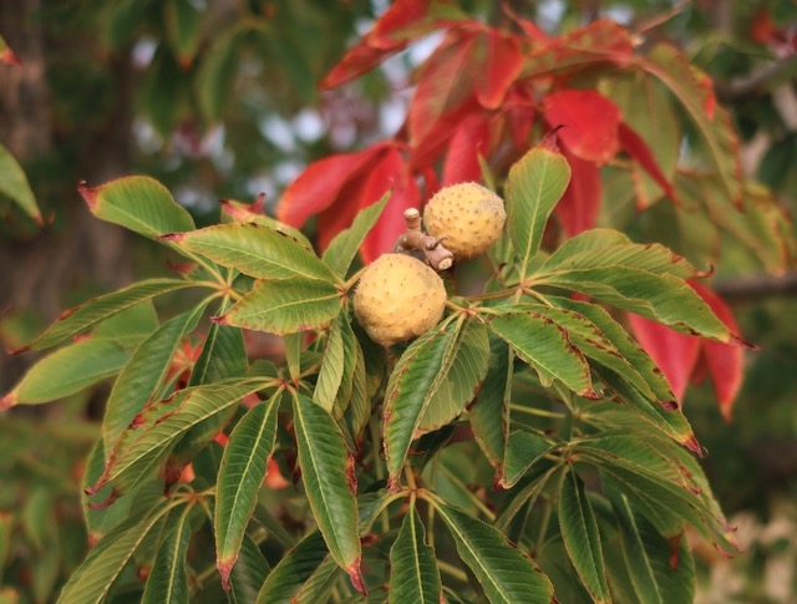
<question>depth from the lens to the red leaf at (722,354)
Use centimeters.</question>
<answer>80.7 cm</answer>
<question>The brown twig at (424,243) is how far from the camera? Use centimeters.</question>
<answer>59.0 cm</answer>
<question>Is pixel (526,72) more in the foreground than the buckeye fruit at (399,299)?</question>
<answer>no</answer>
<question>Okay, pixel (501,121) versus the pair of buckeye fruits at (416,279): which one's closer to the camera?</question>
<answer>the pair of buckeye fruits at (416,279)</answer>
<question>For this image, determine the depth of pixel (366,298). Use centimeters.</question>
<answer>55.8 cm</answer>
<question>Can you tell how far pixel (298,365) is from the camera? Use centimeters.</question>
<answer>56.8 cm</answer>
